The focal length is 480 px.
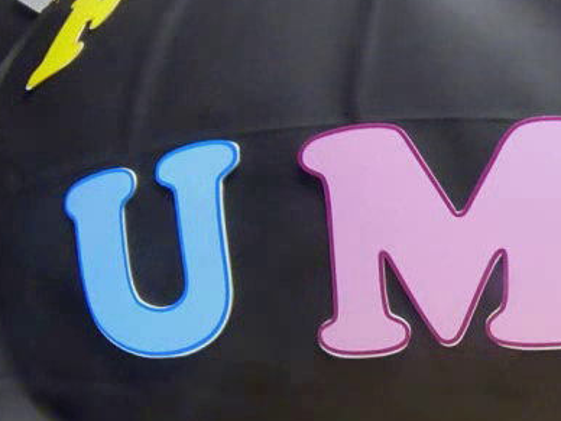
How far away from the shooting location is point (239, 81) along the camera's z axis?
591 mm

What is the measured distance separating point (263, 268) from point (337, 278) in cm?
9.6

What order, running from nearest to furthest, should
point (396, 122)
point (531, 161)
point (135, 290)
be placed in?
point (531, 161), point (396, 122), point (135, 290)

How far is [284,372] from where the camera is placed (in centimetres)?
58.2

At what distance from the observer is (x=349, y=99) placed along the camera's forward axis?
537 mm

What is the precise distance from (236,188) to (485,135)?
300 mm

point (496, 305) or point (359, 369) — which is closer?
point (496, 305)

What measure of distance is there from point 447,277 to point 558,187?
0.171m

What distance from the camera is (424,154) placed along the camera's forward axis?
50.3cm

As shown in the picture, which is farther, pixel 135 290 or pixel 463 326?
pixel 135 290

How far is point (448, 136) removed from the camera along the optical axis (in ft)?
1.622

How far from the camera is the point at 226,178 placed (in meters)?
0.593

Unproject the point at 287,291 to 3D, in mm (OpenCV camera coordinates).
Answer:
(8, 109, 567)

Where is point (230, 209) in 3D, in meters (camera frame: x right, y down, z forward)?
(-0.064, -0.005, 0.591)

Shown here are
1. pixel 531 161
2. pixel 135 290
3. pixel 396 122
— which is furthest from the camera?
pixel 135 290

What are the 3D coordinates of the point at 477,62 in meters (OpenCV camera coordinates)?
(0.198, -0.202, 0.487)

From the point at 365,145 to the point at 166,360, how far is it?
43.1cm

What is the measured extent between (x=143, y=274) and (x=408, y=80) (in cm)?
43.5

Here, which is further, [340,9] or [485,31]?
[340,9]

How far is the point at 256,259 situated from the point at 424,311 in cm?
21.9

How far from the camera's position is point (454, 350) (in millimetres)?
498

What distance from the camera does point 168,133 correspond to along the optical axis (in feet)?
2.073

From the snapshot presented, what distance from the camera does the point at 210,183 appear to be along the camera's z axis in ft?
1.965
